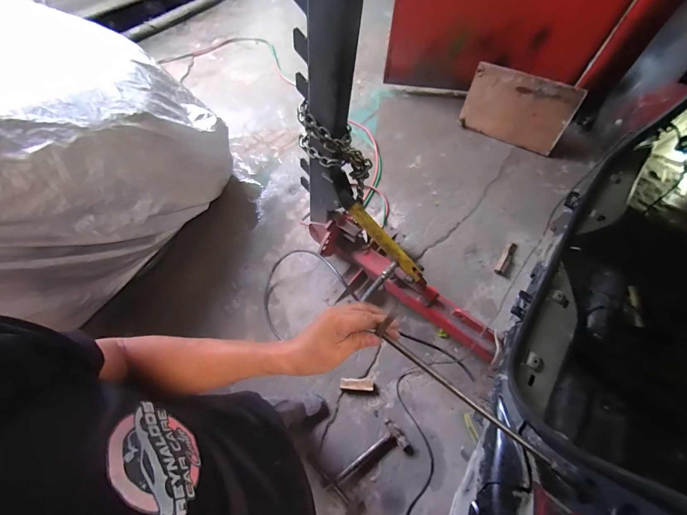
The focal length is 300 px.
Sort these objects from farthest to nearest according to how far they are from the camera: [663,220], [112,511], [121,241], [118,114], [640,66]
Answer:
[640,66] → [121,241] → [118,114] → [663,220] → [112,511]

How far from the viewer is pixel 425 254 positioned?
1.706 m

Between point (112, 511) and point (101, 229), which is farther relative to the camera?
point (101, 229)

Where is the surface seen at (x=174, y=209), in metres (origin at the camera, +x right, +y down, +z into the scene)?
(-0.788, -0.225, 1.416)

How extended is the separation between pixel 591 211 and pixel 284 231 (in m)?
1.376

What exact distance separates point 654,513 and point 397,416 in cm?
106.5

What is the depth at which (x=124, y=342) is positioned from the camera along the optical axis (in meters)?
0.391

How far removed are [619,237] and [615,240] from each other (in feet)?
0.044

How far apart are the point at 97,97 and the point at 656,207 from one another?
1986mm

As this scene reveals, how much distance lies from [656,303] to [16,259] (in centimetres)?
219.3

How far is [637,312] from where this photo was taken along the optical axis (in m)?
1.005

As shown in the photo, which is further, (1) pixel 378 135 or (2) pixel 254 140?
(1) pixel 378 135

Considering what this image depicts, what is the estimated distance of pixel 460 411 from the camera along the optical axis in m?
1.256

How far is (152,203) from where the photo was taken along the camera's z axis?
1318mm

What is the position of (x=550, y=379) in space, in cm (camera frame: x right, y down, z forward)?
(40.6, 23.8, 59.3)

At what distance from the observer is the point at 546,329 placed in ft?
2.101

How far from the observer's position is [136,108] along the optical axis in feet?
4.025

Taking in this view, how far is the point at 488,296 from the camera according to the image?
4.998 feet

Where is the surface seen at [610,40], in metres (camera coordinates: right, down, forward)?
(1.730, -1.403, 1.962)

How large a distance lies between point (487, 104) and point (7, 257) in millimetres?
2591

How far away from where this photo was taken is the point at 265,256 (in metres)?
1.691

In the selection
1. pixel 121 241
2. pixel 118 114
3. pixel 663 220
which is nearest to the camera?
pixel 663 220

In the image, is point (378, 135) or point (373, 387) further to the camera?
point (378, 135)
